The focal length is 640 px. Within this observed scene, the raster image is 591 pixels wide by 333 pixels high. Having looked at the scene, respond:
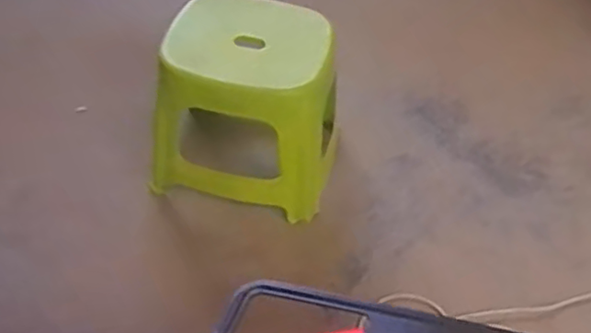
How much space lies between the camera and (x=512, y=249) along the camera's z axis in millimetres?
1235

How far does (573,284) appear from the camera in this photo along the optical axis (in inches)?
47.70

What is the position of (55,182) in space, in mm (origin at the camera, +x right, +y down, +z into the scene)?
(-494, 33, 1345)

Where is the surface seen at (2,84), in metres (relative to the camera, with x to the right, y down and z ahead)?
(-0.732, -0.206, 1.629)

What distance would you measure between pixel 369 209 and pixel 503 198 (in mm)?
297

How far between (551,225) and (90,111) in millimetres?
1086

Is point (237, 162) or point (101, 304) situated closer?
point (101, 304)

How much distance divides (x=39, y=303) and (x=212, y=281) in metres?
0.316

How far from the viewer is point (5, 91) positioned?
1629 millimetres

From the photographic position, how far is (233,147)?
4.804ft

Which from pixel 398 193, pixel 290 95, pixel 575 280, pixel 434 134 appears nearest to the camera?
pixel 290 95

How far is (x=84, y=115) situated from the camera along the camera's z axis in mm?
1568

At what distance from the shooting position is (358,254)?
4.226 ft

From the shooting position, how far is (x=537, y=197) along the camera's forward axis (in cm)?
142.5

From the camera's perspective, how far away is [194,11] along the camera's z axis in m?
1.302

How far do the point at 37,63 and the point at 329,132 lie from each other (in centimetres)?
79.5

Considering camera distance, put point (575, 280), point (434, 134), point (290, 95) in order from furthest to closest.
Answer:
point (434, 134)
point (575, 280)
point (290, 95)

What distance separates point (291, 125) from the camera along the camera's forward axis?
1150mm

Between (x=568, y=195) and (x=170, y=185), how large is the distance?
87.9cm

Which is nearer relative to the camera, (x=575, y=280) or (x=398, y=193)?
(x=575, y=280)

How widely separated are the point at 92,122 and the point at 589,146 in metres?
1.221

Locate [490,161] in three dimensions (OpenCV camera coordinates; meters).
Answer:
(0.455, -0.012, 1.488)

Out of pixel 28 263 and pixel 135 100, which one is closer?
pixel 28 263
